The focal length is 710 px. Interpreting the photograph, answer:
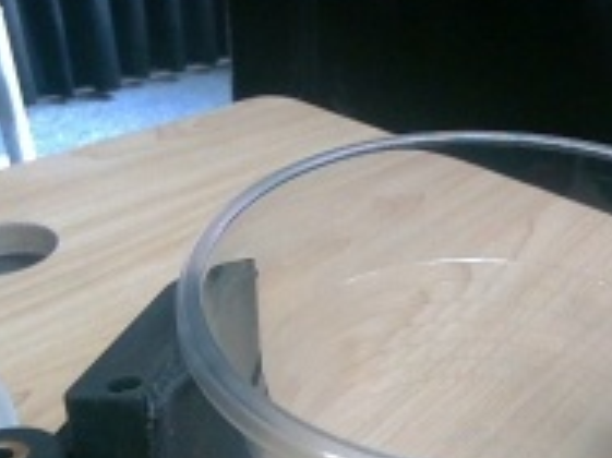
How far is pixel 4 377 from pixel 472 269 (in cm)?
20.3

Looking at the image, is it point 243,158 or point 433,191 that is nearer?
point 433,191

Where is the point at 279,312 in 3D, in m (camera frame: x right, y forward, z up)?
(-0.004, 0.114, -0.013)

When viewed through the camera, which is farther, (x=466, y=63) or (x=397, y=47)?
(x=397, y=47)

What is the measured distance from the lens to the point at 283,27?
4.717 ft

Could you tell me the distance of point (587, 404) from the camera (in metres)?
0.132

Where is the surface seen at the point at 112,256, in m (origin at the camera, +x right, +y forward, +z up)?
(-0.089, 0.350, -0.014)

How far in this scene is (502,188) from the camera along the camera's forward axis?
12.7 cm

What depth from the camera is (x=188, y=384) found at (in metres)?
0.079

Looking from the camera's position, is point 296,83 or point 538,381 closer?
point 538,381

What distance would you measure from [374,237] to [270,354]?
0.100 feet

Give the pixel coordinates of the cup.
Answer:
[508,440]

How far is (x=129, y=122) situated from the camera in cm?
215.0

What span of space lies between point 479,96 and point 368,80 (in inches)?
9.83

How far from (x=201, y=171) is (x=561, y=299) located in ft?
1.068

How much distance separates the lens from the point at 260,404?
0.225 ft

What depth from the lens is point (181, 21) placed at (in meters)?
2.452

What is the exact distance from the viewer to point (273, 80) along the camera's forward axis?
4.865ft
